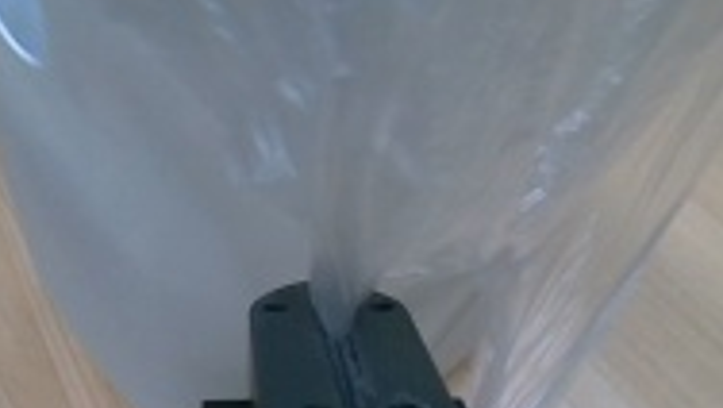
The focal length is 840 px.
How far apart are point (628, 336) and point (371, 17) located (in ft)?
0.495

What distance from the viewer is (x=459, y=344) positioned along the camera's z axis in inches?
6.20

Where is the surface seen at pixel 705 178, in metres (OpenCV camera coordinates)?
(0.111, -0.007, 0.293)

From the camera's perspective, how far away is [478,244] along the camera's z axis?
149 mm

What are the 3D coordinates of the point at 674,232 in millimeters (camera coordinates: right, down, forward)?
(96, 10, 274)

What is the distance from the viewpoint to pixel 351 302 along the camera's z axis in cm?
12.2

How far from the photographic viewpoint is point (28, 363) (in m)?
0.206

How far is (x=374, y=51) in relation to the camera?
0.129 metres

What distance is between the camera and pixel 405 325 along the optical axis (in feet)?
0.345

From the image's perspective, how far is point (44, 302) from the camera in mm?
219

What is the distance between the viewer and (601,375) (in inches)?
9.18

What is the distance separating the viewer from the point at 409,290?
0.139 m

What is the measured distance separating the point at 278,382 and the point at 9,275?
0.164 meters

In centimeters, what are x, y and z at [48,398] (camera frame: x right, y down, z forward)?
(-7.9, 4.9, 20.0)
